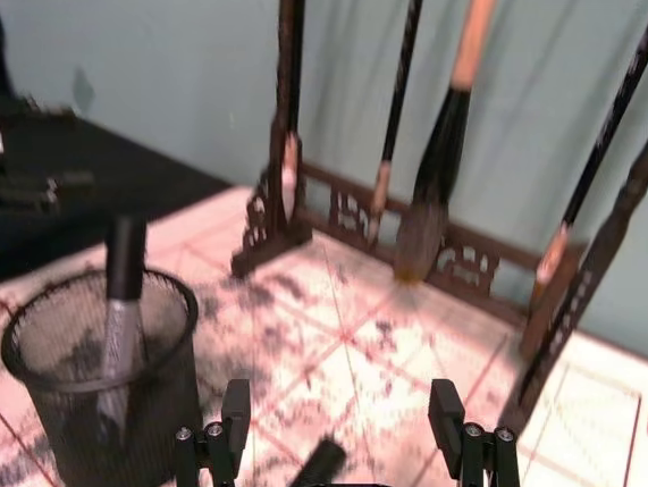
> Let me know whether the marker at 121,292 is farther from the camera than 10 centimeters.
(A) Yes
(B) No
A
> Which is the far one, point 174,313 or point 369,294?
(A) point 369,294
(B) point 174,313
A
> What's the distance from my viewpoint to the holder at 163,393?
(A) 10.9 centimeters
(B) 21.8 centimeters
B
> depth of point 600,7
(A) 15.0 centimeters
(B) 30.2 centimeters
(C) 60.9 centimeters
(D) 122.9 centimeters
B
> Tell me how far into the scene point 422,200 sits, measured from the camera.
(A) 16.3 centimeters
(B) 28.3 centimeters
B
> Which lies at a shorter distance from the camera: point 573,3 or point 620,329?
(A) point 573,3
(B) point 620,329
A
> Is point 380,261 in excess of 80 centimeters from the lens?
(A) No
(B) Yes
A
